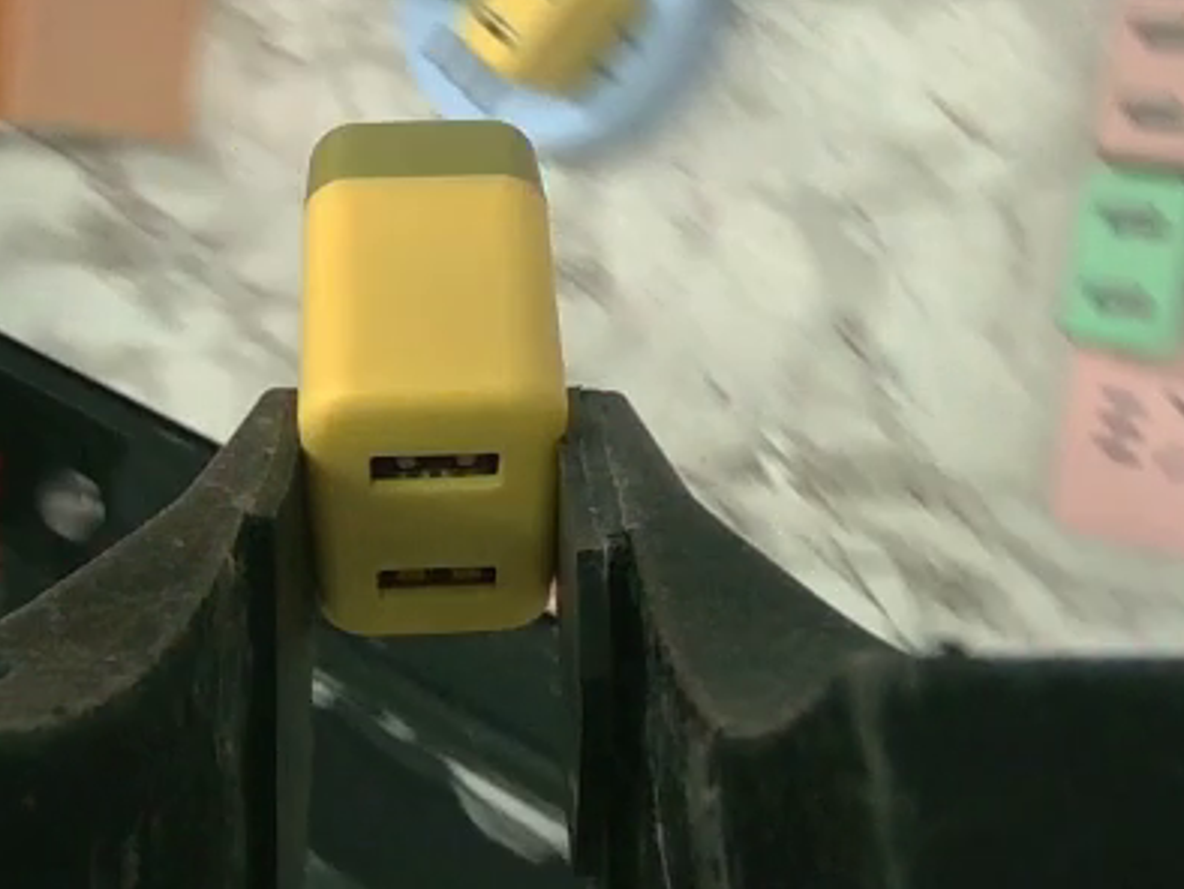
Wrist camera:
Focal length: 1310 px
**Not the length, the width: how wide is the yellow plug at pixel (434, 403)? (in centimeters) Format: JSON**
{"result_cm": 2.5}

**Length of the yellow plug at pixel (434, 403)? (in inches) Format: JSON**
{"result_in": 2.2}

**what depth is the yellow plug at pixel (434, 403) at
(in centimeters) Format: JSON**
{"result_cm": 12.1}

